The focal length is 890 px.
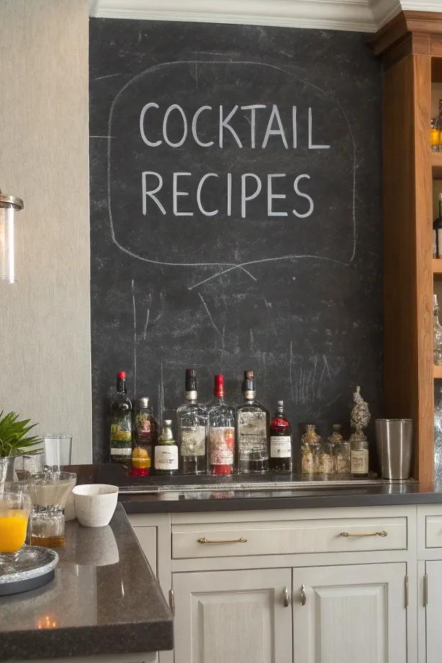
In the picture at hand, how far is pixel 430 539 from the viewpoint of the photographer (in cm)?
276

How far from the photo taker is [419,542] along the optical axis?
2752mm

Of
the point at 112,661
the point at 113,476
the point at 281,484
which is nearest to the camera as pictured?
the point at 112,661

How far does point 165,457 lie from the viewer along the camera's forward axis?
3166mm

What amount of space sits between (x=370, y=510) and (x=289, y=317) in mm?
949

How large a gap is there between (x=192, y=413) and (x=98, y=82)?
1.27m

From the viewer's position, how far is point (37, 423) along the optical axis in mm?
2961

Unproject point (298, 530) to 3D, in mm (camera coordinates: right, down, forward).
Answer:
(237, 608, 2679)

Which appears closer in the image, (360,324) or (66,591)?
(66,591)

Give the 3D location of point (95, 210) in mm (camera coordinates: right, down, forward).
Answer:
(-465, -445, 3328)

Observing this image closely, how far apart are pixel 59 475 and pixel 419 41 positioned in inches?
85.6

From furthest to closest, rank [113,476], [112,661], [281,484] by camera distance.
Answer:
1. [281,484]
2. [113,476]
3. [112,661]

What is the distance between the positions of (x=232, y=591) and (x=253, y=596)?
0.07 metres

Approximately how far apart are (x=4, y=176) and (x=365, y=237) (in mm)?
1384

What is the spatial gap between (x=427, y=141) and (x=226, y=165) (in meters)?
0.74

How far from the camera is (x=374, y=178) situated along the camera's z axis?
3535mm

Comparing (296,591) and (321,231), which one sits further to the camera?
(321,231)

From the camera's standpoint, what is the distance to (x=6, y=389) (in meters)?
2.96

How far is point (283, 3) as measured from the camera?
11.2 feet

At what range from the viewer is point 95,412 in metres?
3.25

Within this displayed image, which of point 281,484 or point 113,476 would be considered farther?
point 281,484

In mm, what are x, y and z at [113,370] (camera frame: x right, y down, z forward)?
(-399, 146, 3287)

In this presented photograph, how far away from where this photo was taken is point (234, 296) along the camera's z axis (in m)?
3.40
